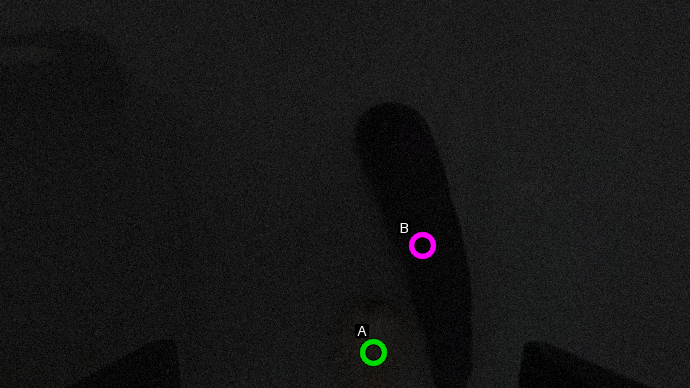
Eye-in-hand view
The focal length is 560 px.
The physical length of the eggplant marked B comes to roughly 149 mm.
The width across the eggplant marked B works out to 31 mm.
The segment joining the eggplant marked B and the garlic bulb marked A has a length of 59 mm.
